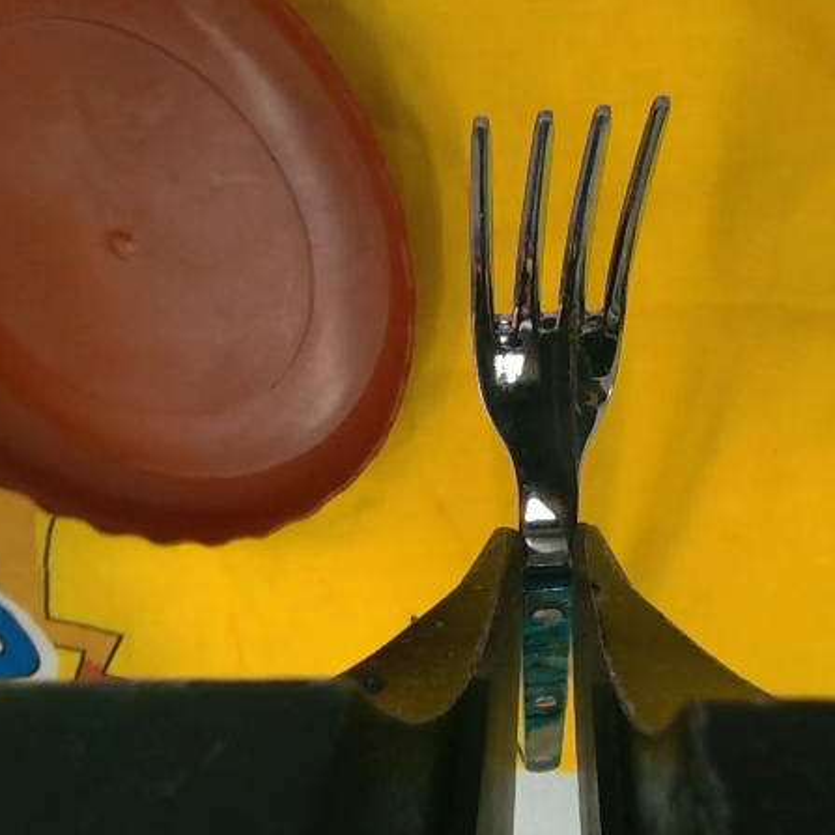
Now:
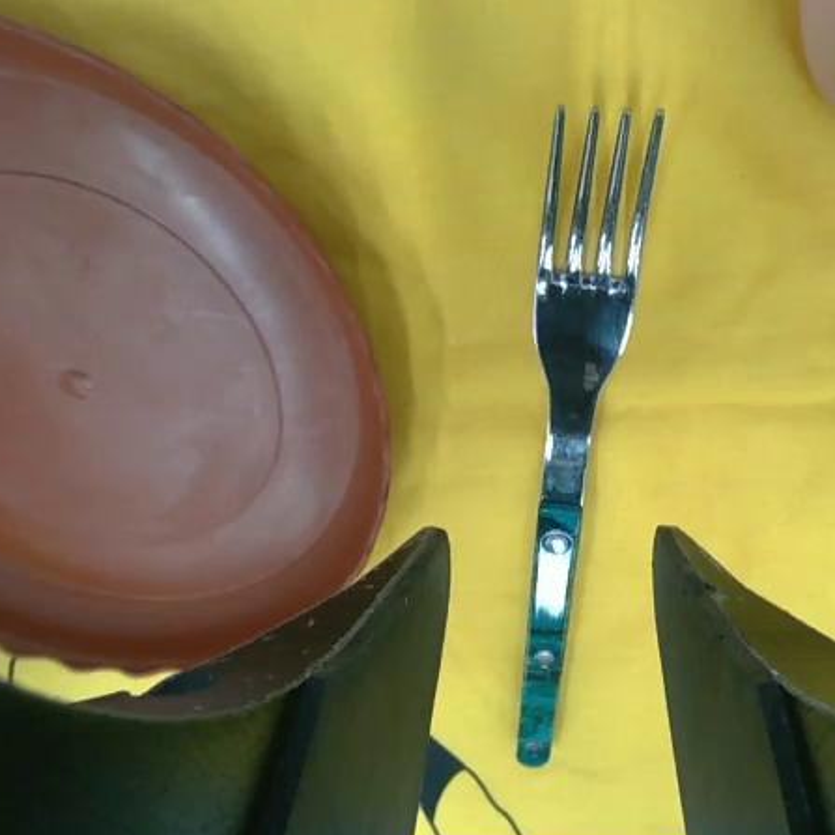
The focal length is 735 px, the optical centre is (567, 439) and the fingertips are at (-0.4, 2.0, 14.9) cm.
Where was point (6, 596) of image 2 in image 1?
[44, 456]
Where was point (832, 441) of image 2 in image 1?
out of view
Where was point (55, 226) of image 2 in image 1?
[107, 78]
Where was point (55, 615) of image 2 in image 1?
[86, 478]
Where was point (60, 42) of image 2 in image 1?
out of view
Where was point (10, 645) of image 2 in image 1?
[46, 505]
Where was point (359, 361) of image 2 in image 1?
[393, 236]
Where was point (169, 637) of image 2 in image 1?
[191, 511]
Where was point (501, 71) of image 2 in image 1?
out of view
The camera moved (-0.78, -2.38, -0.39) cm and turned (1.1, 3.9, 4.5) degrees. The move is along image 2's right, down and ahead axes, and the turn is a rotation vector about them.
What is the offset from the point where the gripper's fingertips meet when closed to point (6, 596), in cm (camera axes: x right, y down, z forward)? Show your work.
In image 1: (44, 456)
Lens distortion: small
Without the rotation = (44, 456) rotated by (-1.1, -3.9, -4.5) degrees = (-32, 517)
Parallax in y = 517 - 596 = -79 px
Pixels from centre = 517 - 439 = 78 px
Depth = (focal length * move down - pixels from centre * move ahead) / parallax = (735 * (-2.38) - 78 * (-0.39)) / (-79) = (-1749.3 - (-30.42)) / (-79) = -1718.88 / (-79) = 21.8 cm
Right of the camera ≈ -16.9 cm
Down from the camera ≈ 4.7 cm
Offset = (right, down, depth) - fingertips = (-16.9, 4.7, 21.8) - (-0.4, 2.0, 14.9) = (-16.5, 2.7, 6.9) cm
Between the fingers? no
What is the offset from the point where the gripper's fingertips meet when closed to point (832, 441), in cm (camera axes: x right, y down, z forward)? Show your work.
In image 1: out of view, so can't triangulate
Depth ≈ 19.4 cm
Right of the camera = (x - centre x) * depth / focal length = (832 - 567) * 19.4 / 735 = 7.0 cm
Down from the camera = (y - centre y) * depth / focal length = (441 - 439) * 19.4 / 735 = 0.1 cm
Offset = (right, down, depth) - fingertips = (7.0, 0.1, 19.4) - (-0.4, 2.0, 14.9) = (7.4, -1.9, 4.5) cm
Between the fingers? no
